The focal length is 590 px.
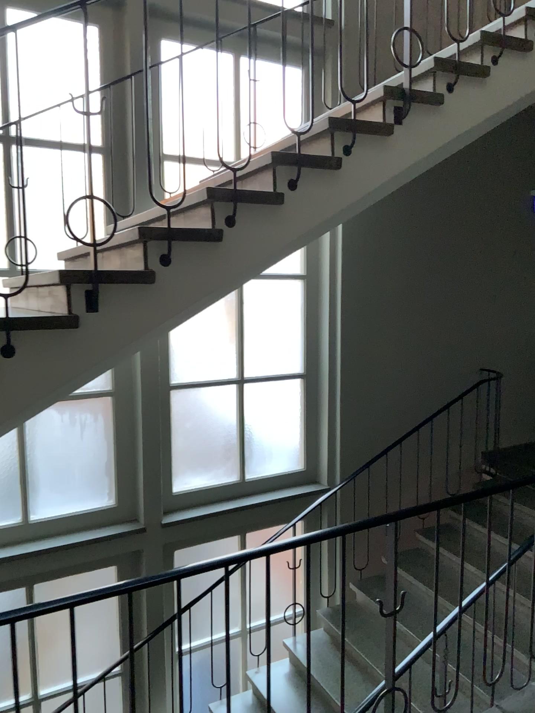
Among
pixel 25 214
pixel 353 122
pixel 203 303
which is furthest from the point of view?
pixel 25 214

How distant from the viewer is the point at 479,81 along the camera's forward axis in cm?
303

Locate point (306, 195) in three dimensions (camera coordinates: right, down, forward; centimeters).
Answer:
(18, -68, 262)

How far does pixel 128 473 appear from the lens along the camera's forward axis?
432cm

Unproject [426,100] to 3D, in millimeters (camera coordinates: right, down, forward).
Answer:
(781, -1213, 2896)

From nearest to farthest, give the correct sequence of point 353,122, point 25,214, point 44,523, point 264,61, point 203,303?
point 203,303 < point 353,122 < point 25,214 < point 44,523 < point 264,61

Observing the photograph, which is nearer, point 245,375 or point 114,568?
point 114,568

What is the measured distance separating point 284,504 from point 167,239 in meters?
3.09

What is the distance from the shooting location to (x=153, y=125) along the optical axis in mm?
4102

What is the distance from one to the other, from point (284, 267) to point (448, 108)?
2.19 metres

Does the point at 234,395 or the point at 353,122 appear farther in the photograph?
the point at 234,395

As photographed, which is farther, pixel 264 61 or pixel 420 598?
pixel 264 61

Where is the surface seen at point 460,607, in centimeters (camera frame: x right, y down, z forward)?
(75, 100, 230)

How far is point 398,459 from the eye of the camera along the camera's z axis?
16.4 feet

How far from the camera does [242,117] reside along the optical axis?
464cm

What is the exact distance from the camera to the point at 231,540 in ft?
15.6

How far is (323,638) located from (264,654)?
2.85 metres

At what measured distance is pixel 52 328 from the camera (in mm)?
2139

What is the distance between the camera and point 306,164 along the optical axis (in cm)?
261

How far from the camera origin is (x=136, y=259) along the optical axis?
2.29m

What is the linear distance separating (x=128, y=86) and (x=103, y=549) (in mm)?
3203

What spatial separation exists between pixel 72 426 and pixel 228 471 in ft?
4.41

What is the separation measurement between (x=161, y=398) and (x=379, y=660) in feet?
7.73
